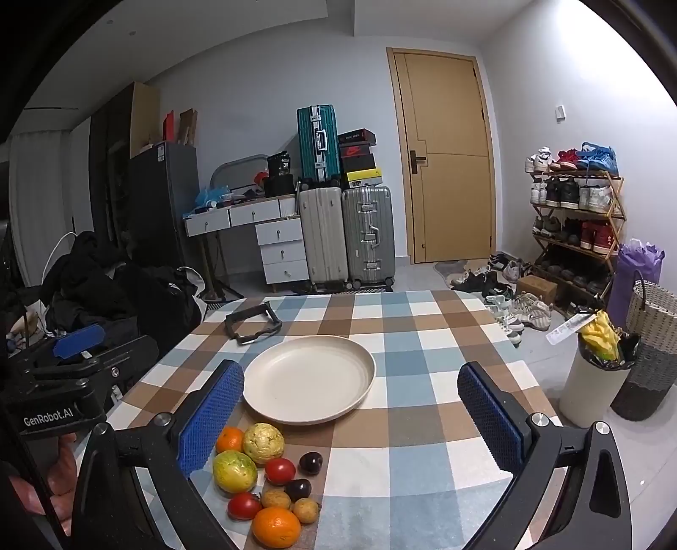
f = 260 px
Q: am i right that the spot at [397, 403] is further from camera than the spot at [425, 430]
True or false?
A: true
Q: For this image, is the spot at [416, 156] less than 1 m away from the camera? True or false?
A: false
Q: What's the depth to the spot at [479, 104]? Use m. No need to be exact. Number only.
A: 1.8
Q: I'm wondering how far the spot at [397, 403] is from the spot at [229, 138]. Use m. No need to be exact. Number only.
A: 2.6
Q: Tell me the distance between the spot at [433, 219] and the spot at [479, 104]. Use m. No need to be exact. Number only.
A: 1.4
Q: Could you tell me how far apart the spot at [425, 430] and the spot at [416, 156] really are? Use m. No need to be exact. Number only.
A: 2.3
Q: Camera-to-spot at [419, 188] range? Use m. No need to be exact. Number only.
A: 2.2
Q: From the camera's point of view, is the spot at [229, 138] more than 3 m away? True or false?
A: false
